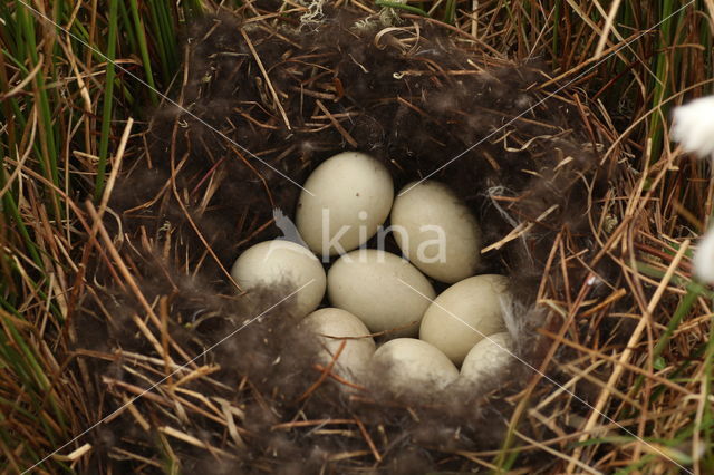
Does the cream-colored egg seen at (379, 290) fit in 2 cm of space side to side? no
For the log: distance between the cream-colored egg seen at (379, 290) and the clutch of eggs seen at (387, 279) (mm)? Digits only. 8
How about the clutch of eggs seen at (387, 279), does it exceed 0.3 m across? no
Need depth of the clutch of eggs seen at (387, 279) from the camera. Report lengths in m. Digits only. 0.592
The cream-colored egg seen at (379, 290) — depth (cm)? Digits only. 59.0
